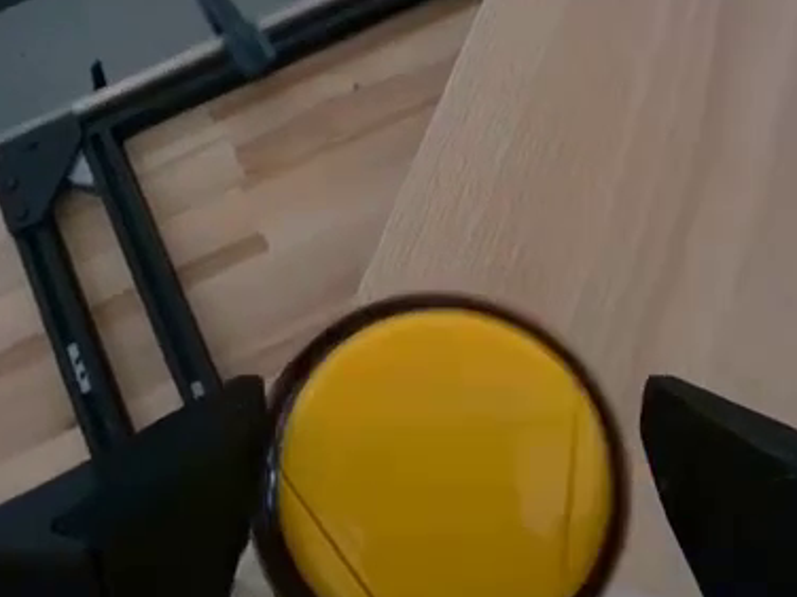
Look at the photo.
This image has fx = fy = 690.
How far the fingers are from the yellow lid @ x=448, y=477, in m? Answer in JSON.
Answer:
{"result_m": 0.019}
